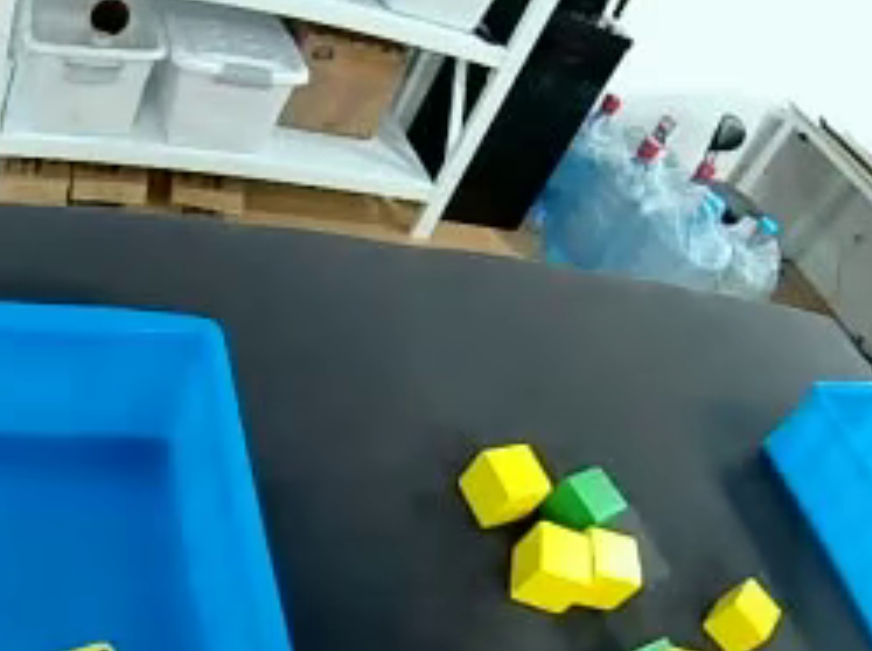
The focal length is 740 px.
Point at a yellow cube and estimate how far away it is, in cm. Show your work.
Position in the image: (502, 481)
Endpoints: (467, 501), (542, 463)
Size in pixels = √((542 - 467)² + (501 - 463)²) = 84 px
Real size ≈ 4.4 cm
Depth = focal length × real size / size in pixels = 740 × 4.4 / 84 = 38.8 cm
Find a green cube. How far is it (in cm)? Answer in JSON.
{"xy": [586, 498], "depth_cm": 37.7}
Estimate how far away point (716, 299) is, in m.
0.71
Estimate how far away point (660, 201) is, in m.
1.82
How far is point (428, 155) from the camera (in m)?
1.87
